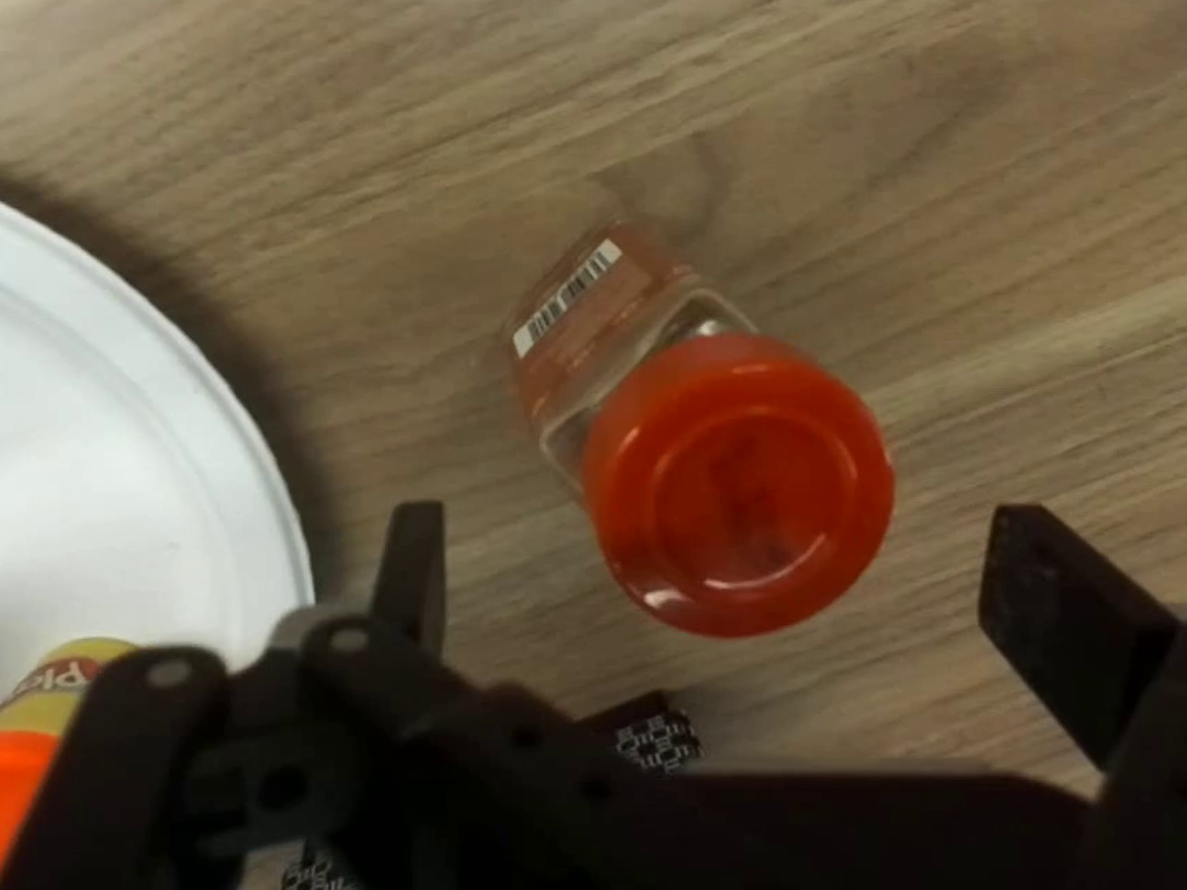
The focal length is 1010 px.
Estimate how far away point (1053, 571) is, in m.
0.139
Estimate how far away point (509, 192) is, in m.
0.234
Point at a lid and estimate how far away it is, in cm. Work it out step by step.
Location: (734, 446)
Endpoints: (684, 340), (790, 622)
Span in pixels = √((790 − 684)² + (622 − 340)²) = 301 px
Actual span ≈ 4.5 cm
Distance = focal length × actual span ÷ span in pixels = 1010 × 4.5 ÷ 301 = 15.1 cm
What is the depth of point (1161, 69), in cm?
23.9
